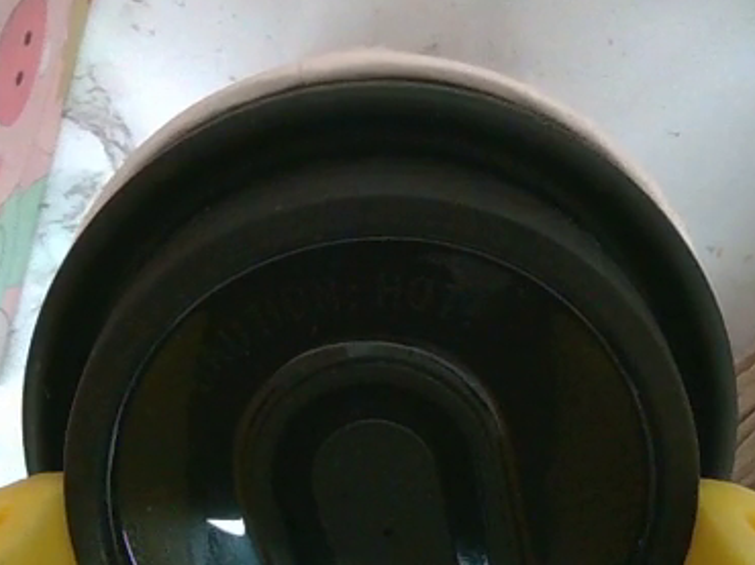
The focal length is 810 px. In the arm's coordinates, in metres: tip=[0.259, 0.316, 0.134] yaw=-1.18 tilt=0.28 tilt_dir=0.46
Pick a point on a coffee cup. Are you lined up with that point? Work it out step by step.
Coffee cup: at (374, 313)
Spot straight below the gripper: (377, 522)
Offset right in the image ≈ -0.001 m
Offset up in the image ≈ 0.027 m
Image right, in the arm's axes = (cos(yaw), sin(yaw)) = (cos(-1.18), sin(-1.18)) = (0.381, -0.925)
Image up, in the arm's axes = (-sin(yaw), cos(yaw)) = (0.925, 0.381)
Move = offset right × image right + offset up × image up = -0.001 × (0.381, -0.925) + 0.027 × (0.925, 0.381) = (0.025, 0.011) m
Goal = tip + move = (0.259, 0.316) + (0.025, 0.011) = (0.284, 0.327) m
Length of the move = √(0.025² + 0.011²) = 0.027 m
Lined up (within 0.02 m)? 0.027 ≥ 0.02, so no
